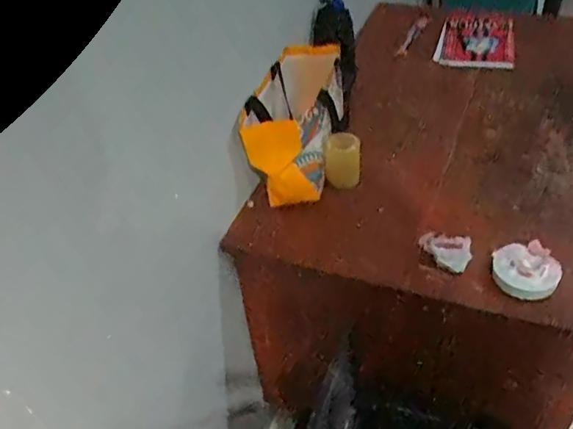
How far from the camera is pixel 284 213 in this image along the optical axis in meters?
1.079

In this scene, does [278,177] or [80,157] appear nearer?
[80,157]

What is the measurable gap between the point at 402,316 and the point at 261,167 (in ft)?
1.160

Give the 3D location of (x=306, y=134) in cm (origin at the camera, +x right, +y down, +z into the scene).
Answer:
(3.5, -13.8, 99.3)

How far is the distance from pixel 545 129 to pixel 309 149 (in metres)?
0.482

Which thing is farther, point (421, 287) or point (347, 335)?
point (347, 335)

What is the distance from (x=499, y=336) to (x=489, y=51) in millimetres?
784

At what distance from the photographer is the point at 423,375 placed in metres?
1.022

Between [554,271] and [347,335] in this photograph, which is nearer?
[554,271]

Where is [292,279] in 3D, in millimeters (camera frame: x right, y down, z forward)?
(12, 122, 1083)

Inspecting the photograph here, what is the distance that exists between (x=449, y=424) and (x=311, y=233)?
0.421 m

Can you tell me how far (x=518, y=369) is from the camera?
91.5cm

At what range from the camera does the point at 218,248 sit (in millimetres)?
1050

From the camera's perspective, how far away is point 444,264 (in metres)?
0.931

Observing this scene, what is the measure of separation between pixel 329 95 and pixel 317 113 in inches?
2.27

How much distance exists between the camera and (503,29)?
4.839 feet

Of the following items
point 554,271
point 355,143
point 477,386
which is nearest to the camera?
point 554,271

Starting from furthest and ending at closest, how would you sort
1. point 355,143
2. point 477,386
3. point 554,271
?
point 355,143 → point 477,386 → point 554,271

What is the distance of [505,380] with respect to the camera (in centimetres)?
93.9

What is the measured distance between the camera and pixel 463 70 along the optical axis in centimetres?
137.4

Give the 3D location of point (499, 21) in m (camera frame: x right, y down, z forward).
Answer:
(0.558, -0.506, 1.519)

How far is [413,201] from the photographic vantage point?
1185 mm

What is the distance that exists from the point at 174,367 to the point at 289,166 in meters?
0.414
